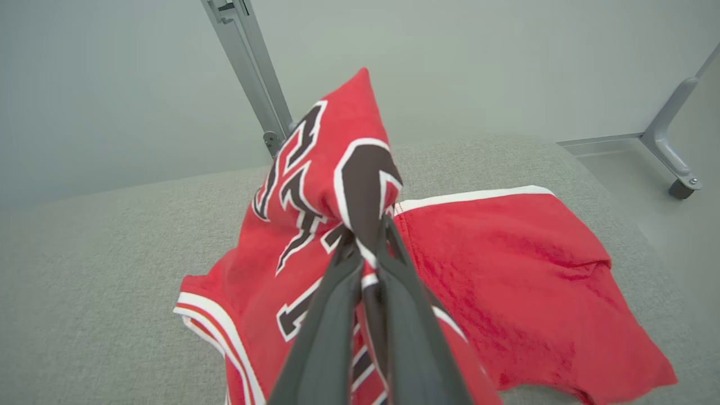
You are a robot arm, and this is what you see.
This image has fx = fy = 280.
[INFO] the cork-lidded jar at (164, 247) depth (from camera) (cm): no cork-lidded jar visible
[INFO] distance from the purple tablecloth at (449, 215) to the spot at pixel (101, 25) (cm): not visible
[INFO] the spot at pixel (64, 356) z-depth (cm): 22.9
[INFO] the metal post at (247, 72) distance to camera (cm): 55.1
